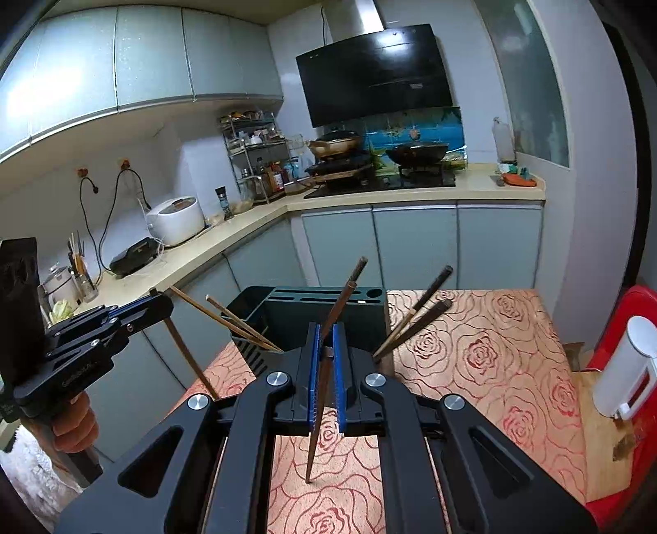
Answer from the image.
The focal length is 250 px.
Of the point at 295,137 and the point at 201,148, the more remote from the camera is the point at 295,137.
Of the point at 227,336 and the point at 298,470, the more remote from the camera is the point at 227,336.
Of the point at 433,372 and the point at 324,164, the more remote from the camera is the point at 324,164.
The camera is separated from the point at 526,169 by 74.0 centimetres.
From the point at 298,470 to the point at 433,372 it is 23.8 centimetres.
